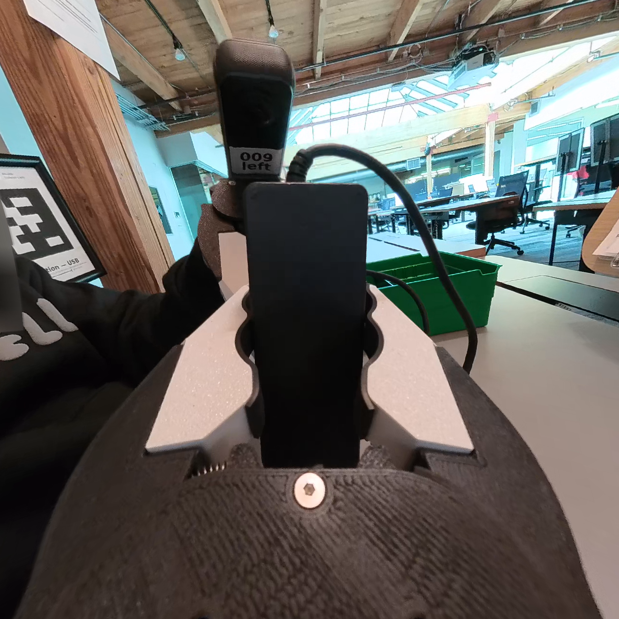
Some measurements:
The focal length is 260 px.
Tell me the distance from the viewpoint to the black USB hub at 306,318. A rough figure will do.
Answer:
11 centimetres
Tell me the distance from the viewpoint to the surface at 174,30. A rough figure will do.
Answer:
326 centimetres
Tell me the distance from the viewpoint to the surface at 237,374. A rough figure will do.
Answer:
8 centimetres
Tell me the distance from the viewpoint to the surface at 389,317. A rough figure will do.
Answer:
10 centimetres
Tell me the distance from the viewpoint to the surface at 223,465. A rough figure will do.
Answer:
7 centimetres
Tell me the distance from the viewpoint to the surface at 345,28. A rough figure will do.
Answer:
380 centimetres
